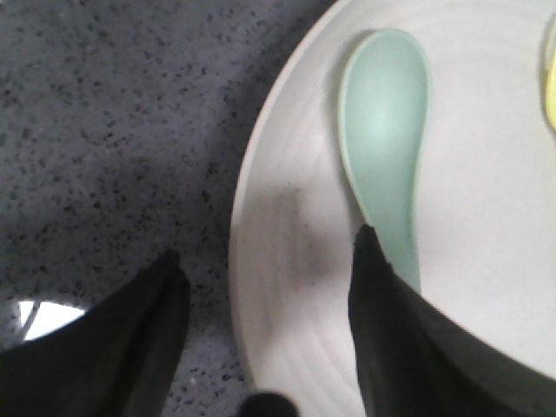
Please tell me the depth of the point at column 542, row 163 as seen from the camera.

~20 centimetres

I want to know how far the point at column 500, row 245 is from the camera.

~19 centimetres

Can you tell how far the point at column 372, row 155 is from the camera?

~16 centimetres

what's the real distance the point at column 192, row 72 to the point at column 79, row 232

~7 centimetres

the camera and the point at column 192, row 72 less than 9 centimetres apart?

no

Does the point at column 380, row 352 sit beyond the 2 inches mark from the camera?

yes

